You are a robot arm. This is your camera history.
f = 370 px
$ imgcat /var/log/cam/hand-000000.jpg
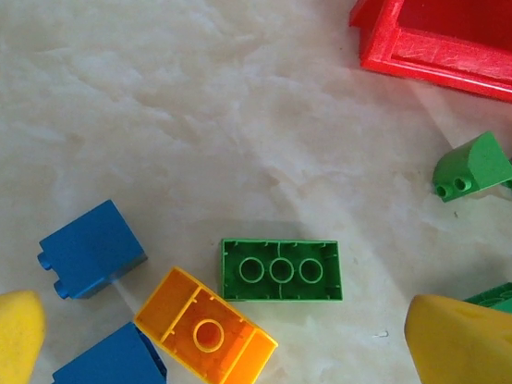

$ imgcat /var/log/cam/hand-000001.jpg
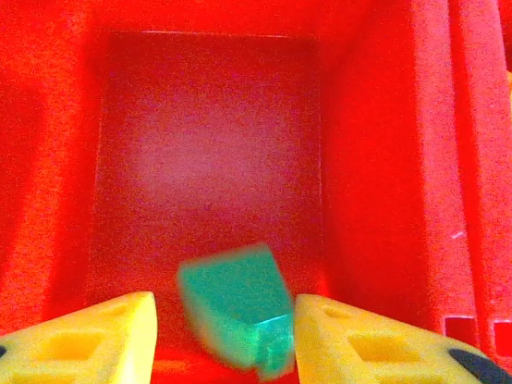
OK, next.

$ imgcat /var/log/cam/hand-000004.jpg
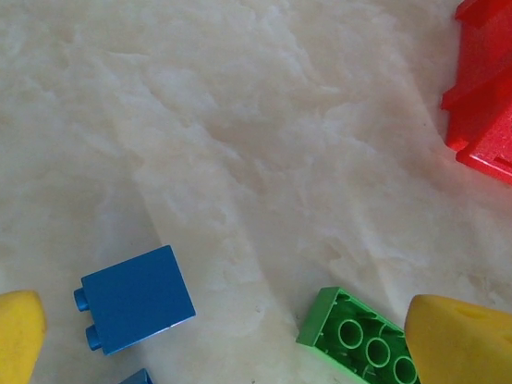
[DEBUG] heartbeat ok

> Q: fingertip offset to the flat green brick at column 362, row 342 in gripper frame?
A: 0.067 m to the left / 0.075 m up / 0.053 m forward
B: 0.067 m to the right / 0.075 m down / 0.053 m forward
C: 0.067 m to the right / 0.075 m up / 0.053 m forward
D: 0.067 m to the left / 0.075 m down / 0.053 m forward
B
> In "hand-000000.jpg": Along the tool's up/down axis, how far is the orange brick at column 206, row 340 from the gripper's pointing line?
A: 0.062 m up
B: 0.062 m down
B
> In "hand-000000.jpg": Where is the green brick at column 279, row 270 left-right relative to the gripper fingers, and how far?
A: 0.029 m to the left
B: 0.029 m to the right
B
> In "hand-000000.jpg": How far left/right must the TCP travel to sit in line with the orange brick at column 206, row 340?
0.008 m to the left
